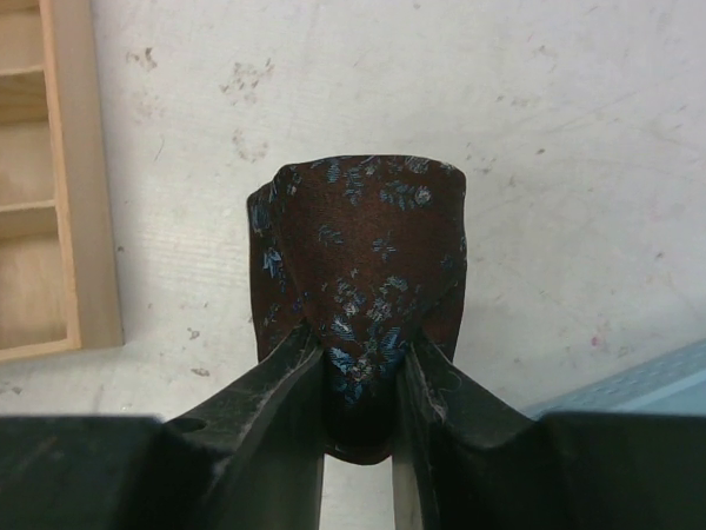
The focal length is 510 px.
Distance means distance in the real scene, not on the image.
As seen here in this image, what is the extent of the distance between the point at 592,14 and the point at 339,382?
0.36m

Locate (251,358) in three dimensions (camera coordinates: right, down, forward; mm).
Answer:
(-63, 58, 320)

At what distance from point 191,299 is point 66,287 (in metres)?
0.07

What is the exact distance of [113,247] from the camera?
1.068 feet

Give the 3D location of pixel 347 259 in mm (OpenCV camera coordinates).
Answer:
(-1, -1, 128)

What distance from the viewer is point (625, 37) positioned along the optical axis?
13.97 inches

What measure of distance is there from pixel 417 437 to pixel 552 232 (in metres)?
0.28

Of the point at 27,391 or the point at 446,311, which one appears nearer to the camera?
the point at 446,311

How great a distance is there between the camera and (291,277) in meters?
0.15

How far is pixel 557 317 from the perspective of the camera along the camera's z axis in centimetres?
32.9

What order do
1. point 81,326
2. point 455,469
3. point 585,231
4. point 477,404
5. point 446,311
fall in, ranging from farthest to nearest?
1. point 585,231
2. point 81,326
3. point 446,311
4. point 477,404
5. point 455,469

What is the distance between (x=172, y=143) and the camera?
1.097 ft

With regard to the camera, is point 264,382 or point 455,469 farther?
point 264,382

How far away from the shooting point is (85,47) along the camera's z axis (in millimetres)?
324

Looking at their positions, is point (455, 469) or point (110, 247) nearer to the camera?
point (455, 469)

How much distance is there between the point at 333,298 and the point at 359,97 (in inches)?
9.73

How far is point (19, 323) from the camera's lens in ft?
1.04

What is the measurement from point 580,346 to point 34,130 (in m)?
0.38

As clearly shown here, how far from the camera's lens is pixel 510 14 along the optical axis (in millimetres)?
354

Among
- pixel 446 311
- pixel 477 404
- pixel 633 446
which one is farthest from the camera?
pixel 446 311

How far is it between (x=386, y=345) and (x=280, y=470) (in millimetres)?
50

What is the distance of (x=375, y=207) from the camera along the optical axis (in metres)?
0.13

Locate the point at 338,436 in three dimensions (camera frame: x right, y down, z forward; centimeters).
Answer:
(-0.3, 4.2, 12.5)
